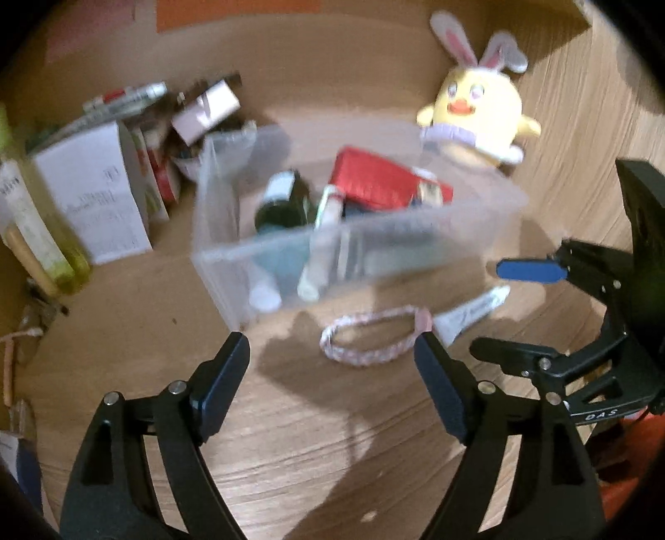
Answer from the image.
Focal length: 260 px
Guess how far point 448,317 is from the lens. In centimetres, please. Tell me briefly. Answer: Looks like 17.0 cm.
What's the depth of point 133,323 in this frame (centimetres)? Tell me briefly. Answer: Roughly 15.6 cm.
Checking: how far is point 323,467 from my camera right now (centimetres)? Tell me briefly. Answer: About 11.2 cm.
From the camera's viewpoint, is point 321,422 closer in than point 380,254? Yes or no? Answer: yes
Point 278,264 — depth (centimetres)? Tell me briefly. Answer: 12.9 cm or so.
